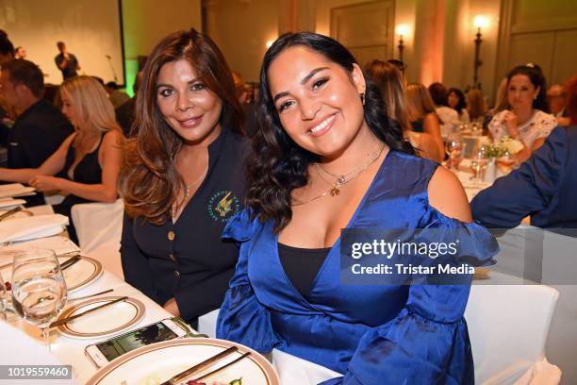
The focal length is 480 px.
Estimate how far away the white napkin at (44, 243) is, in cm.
200.6
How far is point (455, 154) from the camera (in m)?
3.512
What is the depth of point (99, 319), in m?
1.327
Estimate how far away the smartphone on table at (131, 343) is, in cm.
121.1
